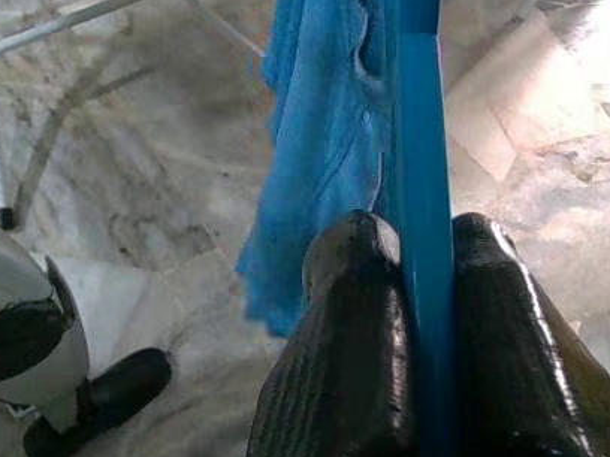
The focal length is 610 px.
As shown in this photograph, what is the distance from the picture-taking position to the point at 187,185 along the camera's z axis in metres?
0.953

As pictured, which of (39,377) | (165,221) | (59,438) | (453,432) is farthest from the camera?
(165,221)

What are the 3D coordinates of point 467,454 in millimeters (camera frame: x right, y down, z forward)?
(17, 23, 61)

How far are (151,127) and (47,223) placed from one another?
21.5cm

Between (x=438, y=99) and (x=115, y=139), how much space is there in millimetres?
977

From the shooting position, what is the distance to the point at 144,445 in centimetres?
78.4

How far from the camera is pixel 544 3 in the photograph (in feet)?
3.751

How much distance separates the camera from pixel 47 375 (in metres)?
0.551

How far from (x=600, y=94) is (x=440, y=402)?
1126mm

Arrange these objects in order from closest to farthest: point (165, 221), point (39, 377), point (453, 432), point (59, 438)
point (453, 432) → point (39, 377) → point (59, 438) → point (165, 221)

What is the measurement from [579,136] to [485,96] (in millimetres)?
176

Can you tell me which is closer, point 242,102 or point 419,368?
point 419,368

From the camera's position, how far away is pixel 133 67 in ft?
3.473

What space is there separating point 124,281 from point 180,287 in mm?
78

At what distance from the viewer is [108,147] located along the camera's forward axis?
988 millimetres

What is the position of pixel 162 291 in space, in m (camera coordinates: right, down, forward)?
(-0.198, 0.089, 0.876)

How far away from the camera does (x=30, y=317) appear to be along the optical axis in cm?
48.5

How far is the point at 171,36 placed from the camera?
3.574ft

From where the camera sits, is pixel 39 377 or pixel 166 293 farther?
pixel 166 293

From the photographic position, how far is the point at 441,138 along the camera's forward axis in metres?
0.075

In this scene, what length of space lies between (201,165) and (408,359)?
0.930m

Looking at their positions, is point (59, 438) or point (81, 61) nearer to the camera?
point (59, 438)

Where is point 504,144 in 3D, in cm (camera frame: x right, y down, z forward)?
(33.3, -14.1, 98.2)
